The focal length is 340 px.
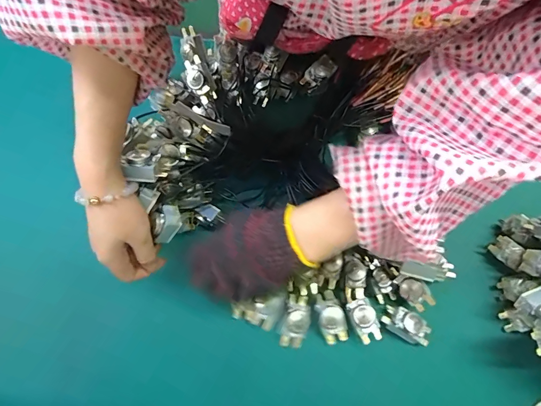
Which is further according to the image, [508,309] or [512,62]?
[508,309]

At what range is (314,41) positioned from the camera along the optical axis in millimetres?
434

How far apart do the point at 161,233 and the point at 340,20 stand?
0.264 meters

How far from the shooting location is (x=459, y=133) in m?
0.241

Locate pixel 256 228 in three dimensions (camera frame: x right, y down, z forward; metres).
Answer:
(-0.013, 0.024, 0.321)

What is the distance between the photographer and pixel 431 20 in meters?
0.210

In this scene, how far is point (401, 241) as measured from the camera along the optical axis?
0.307 metres

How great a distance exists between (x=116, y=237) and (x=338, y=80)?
340 mm

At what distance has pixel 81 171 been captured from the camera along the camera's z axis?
31.1cm

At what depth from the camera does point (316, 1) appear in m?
0.244

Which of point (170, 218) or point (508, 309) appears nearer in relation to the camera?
point (170, 218)

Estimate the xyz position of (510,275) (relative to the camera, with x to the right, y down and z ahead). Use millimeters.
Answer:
(297, 90, 427)

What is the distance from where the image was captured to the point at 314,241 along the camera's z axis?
0.297m

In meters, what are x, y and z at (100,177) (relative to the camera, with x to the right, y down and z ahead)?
(-0.152, -0.023, 0.308)

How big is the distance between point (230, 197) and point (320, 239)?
17.8cm

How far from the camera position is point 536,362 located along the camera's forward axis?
1.338 feet

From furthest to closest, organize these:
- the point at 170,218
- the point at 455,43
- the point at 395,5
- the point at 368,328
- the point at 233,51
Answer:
the point at 233,51, the point at 368,328, the point at 170,218, the point at 455,43, the point at 395,5

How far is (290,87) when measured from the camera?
0.490 metres

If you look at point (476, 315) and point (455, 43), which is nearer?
point (455, 43)

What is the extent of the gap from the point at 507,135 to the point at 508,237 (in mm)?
276

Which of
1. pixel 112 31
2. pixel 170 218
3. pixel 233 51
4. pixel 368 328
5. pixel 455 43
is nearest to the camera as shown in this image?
pixel 112 31

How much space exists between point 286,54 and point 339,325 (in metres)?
0.365

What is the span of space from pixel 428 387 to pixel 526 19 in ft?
1.286
